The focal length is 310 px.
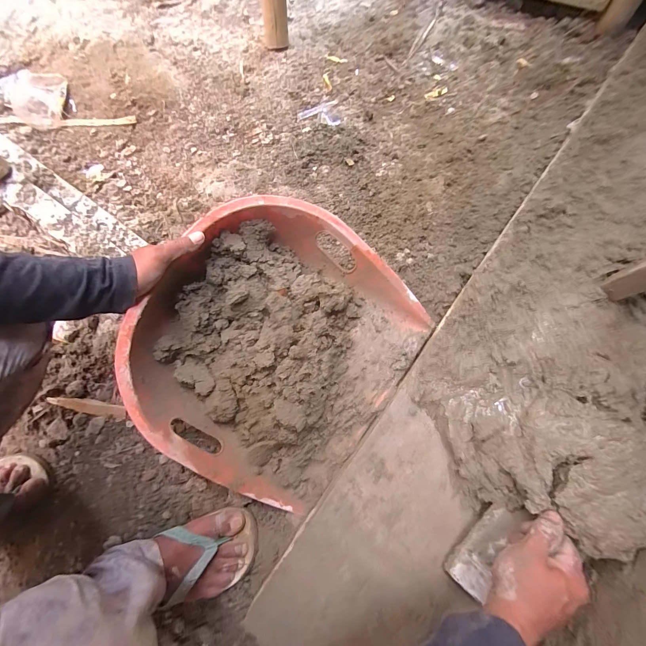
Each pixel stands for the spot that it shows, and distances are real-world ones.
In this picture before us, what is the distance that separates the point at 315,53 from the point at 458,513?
41.74 inches

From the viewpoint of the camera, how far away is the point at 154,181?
2.185 feet

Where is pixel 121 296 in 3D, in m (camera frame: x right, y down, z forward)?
(-0.258, -0.034, 0.393)

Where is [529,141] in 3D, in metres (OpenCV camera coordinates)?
(0.467, -0.412, 0.694)

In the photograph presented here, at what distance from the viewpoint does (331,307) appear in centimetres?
51.7

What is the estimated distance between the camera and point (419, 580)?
42.5cm

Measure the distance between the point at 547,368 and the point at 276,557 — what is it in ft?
1.66

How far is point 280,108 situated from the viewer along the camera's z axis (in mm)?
732

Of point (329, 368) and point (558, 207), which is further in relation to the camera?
point (558, 207)

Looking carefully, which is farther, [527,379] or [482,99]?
[482,99]

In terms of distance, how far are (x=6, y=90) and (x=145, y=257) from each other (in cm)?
86.5

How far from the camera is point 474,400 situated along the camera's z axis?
0.47 metres

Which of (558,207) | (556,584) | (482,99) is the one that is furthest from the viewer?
(482,99)

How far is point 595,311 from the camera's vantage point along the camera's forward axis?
498mm

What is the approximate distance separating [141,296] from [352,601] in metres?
0.51

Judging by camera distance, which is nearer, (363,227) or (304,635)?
(304,635)

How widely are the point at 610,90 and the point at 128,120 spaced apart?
107.1cm

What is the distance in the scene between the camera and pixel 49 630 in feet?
0.59

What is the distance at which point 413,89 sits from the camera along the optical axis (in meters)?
0.77

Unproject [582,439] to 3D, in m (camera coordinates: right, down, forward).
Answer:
(0.324, 0.146, 0.383)

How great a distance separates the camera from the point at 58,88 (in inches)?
30.39

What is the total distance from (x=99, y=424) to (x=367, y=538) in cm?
50.3

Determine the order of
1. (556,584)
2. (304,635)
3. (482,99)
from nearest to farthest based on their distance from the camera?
(556,584), (304,635), (482,99)
